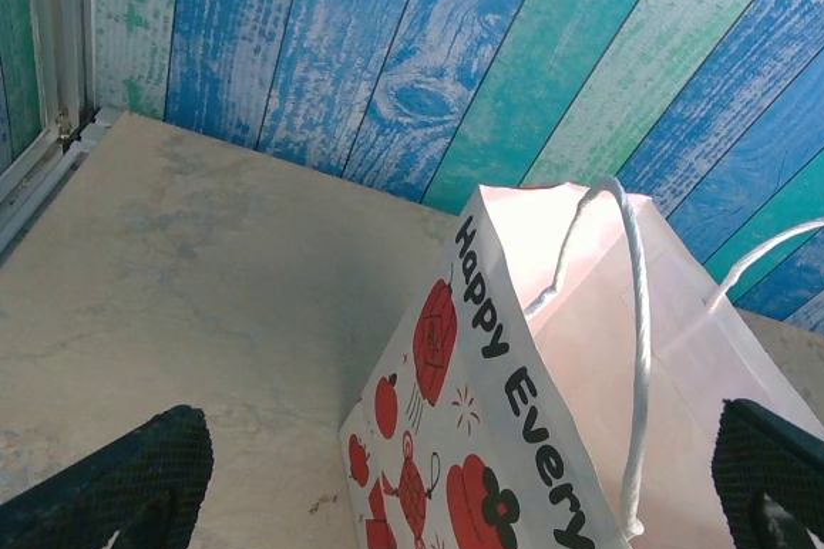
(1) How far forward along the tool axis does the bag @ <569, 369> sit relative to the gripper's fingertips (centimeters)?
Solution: 20.4
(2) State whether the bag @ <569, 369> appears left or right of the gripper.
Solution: right
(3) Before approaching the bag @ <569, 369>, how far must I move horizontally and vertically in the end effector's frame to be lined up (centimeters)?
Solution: 6.9 to the right / 15.8 down
